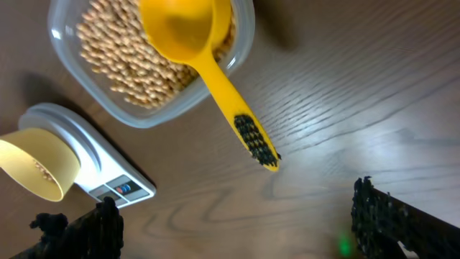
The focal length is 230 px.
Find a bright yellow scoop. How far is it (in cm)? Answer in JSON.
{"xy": [185, 24], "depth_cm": 16.9}
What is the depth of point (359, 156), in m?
0.238
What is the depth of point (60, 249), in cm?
6.6
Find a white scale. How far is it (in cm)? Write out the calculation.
Pixel: (109, 177)
Endpoints: (33, 106), (134, 203)
Apparent size = √((134 − 33)² + (203 − 106)²) = 140 px
Physical size ≈ 21.7 cm
Distance from the camera = focal length × physical size / apparent size = 230 × 21.7 / 140 = 35.6 cm
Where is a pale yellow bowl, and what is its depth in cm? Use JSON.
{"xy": [29, 144], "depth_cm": 29.6}
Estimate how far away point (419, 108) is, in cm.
19.5
